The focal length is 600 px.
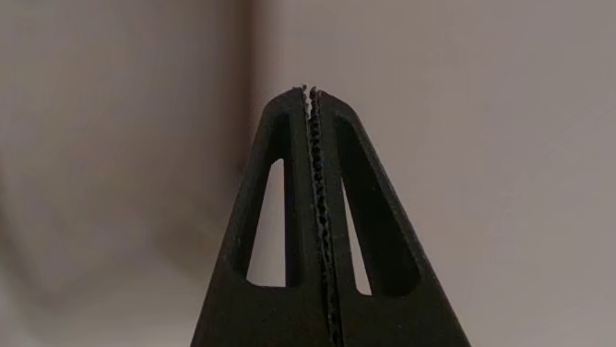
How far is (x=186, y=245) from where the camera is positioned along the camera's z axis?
3.511 feet

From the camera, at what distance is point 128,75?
0.87 m

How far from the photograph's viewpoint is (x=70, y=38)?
2.536ft

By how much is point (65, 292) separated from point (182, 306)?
0.700ft

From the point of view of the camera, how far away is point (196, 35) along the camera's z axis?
922mm

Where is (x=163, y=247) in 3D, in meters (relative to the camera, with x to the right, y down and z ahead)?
(-0.266, 0.134, 1.067)

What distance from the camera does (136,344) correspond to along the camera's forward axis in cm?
94.6

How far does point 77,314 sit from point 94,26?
49.0 cm

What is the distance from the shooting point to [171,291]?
1.01m

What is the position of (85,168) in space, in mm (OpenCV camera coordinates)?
(-357, -8, 913)

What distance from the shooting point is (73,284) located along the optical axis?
1010mm

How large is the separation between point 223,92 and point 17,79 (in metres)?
0.37

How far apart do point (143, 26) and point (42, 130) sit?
0.695 ft

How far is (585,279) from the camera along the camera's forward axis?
0.46 m

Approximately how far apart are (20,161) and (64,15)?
0.751ft

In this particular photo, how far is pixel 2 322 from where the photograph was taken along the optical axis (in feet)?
3.17

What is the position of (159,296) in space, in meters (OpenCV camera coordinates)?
(-0.256, 0.210, 1.003)

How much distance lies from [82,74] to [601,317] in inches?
27.32
